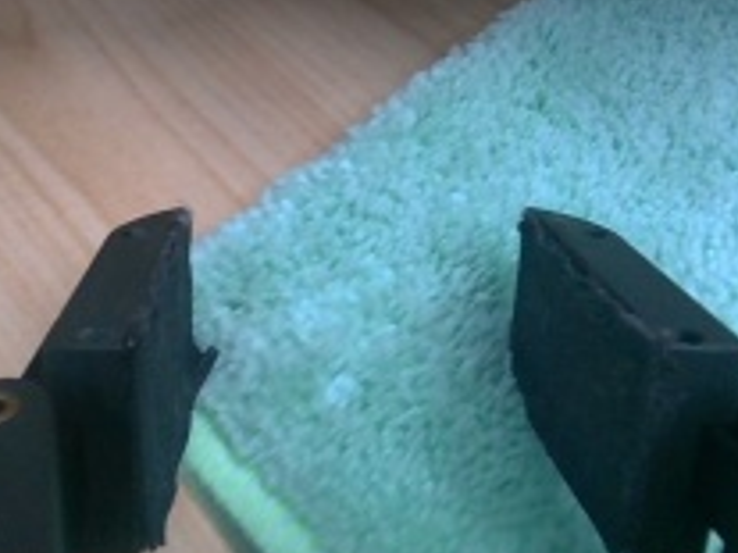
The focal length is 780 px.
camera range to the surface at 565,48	14.5 centimeters
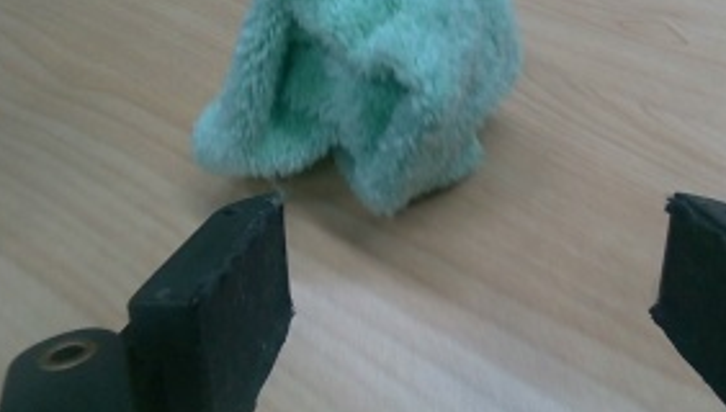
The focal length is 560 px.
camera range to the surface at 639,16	24.5 centimeters
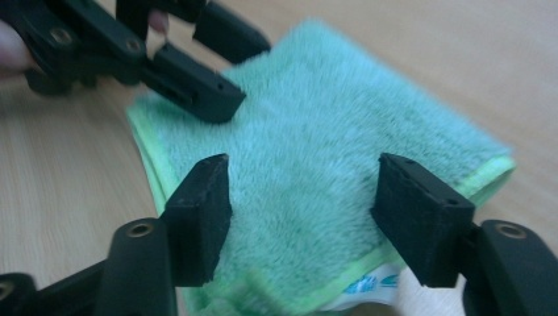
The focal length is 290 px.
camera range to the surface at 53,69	10.4 centimeters
